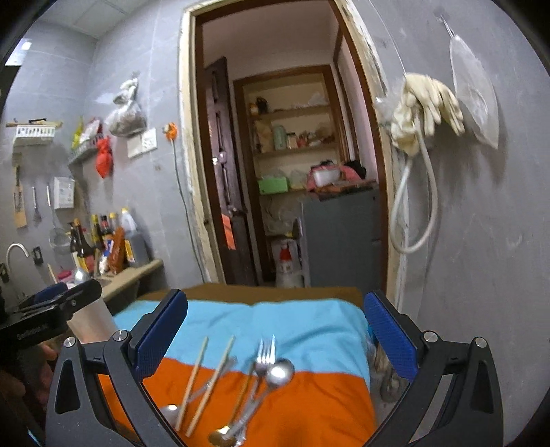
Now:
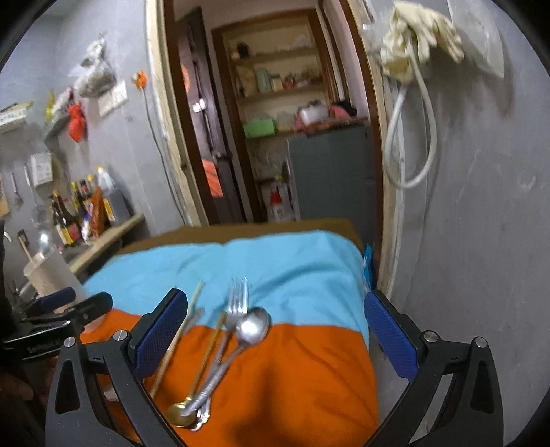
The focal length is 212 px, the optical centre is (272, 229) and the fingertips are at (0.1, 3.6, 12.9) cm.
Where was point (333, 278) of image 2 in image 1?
[343, 337]
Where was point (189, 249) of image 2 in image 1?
[220, 307]
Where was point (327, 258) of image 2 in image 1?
[339, 322]
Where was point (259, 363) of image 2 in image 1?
[285, 400]
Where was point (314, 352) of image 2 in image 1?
[328, 391]
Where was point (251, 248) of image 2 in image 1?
[276, 311]
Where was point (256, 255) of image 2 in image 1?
[280, 317]
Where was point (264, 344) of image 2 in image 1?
[289, 387]
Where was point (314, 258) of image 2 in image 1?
[328, 322]
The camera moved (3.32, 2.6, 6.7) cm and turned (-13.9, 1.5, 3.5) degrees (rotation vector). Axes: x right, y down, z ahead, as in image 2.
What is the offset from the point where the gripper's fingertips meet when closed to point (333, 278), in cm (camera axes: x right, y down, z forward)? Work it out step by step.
Same point in image 1: (343, 337)
Lens distortion: too large to triangulate
Depth by eye ≈ 24.2 cm
Right of the camera ≈ 7.3 cm
Down from the camera ≈ 5.9 cm
Offset = (right, down, depth) - fingertips = (7.3, 5.9, 24.2) - (0.1, 3.6, 12.9) = (7.2, 2.3, 11.3) cm
Would the fingertips close on that exact spot? no
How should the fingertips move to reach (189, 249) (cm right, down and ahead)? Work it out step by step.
Same point in image 1: (220, 307)
Lens distortion: small
Corrected for the turn = (220, 307) rotated by (13.9, -1.5, -3.5) degrees = (220, 256)
Shift in x = 220 - 189 = 31 px
Pixels from centre = 220 - 272 = -52 px
Depth = (focal length × move right - pixels from centre × move ahead) / shift = (212 × 3.32 - (-52) × 6.7) / 31 = (703.84 - (-348.4)) / 31 = 1052.24 / 31 = 33.9 cm
Right of the camera ≈ -14.1 cm
Down from the camera ≈ 3.4 cm
Offset = (right, down, depth) - fingertips = (-14.1, 3.4, 33.9) - (0.1, 3.6, 12.9) = (-14.2, -0.2, 21.0) cm
Would the fingertips close on that exact spot? no
